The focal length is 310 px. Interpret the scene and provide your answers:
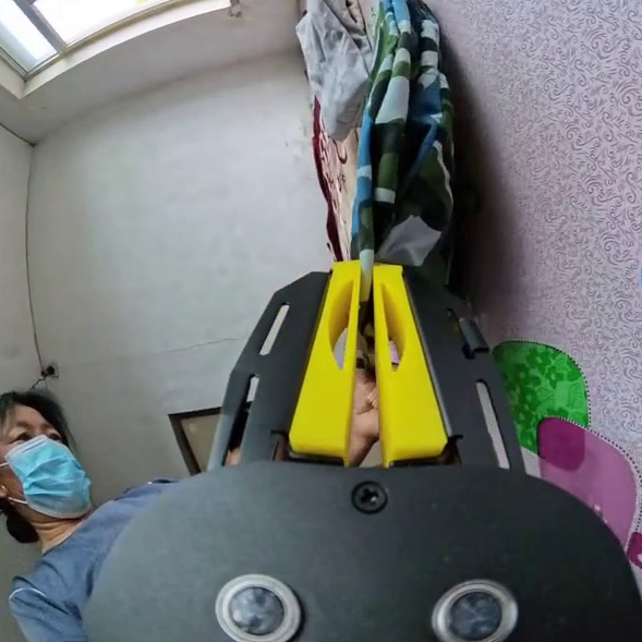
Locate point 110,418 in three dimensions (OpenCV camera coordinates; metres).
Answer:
(-1.850, 0.917, 2.357)

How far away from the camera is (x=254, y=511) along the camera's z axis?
0.168ft

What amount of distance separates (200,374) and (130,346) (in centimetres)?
64.4

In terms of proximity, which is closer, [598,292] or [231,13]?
[598,292]

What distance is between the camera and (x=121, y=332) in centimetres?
228.7

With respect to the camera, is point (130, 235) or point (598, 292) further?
point (130, 235)

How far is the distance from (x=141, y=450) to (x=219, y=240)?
1947 millimetres

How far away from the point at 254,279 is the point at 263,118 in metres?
1.338

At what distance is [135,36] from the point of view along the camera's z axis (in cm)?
142.6

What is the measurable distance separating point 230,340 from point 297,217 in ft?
3.481

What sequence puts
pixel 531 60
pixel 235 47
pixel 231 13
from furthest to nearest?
pixel 235 47 → pixel 231 13 → pixel 531 60

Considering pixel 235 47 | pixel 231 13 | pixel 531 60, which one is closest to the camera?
pixel 531 60

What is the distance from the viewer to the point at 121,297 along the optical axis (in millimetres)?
2261

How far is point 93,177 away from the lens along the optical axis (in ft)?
7.046

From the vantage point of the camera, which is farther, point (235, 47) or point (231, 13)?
point (235, 47)

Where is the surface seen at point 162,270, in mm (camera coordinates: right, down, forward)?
(-1254, -347, 2253)

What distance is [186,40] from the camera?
164.6 cm

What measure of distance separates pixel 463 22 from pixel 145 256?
2.574 metres

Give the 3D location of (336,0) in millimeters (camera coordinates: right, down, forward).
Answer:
(7, -749, 468)

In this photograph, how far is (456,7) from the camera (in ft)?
0.670

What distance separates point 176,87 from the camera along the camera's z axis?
2075mm

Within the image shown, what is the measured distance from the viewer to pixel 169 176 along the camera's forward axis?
218.1cm

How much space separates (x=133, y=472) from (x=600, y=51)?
3.417 metres
